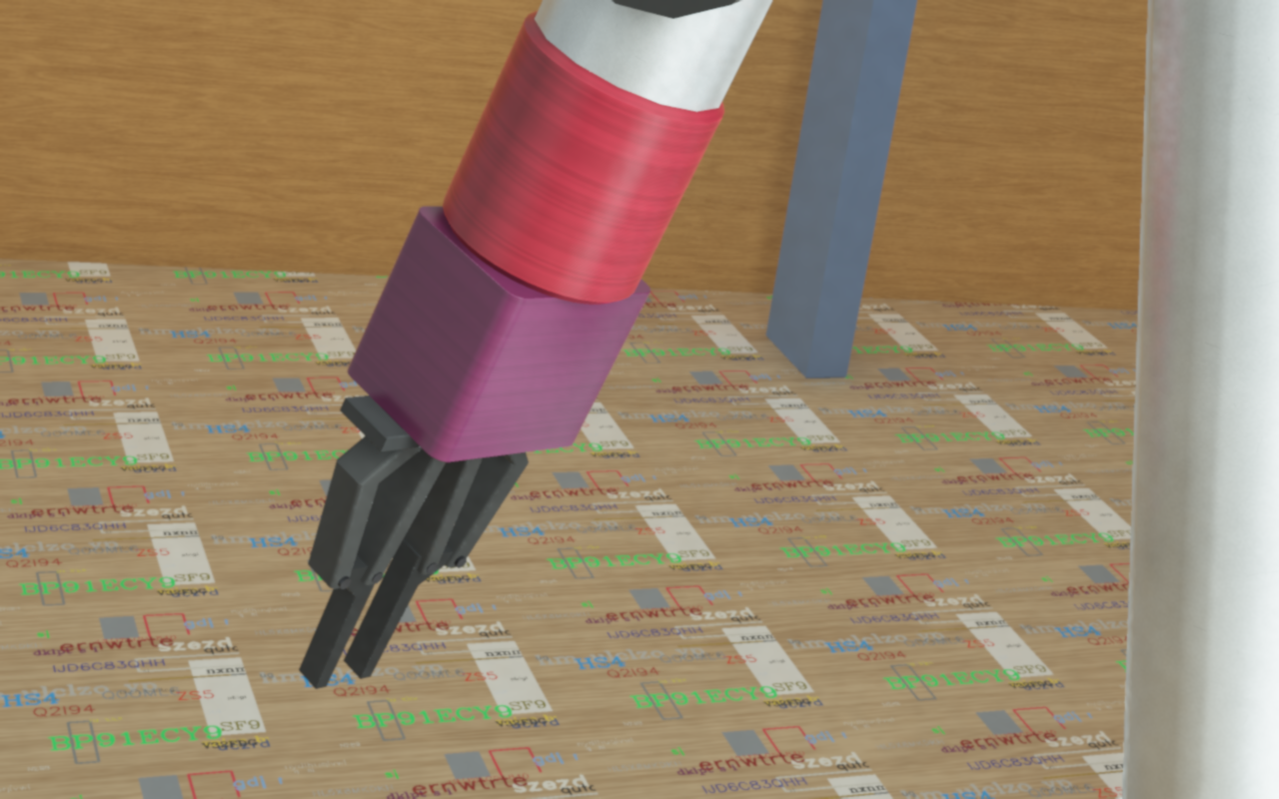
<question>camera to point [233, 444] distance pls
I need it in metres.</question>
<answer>3.34 m</answer>
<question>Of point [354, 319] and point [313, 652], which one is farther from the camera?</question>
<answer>Point [354, 319]</answer>
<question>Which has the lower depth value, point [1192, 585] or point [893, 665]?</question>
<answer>Point [1192, 585]</answer>
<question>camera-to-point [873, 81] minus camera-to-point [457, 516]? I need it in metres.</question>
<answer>2.88 m</answer>
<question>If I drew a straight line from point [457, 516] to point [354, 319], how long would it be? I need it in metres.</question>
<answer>3.10 m</answer>
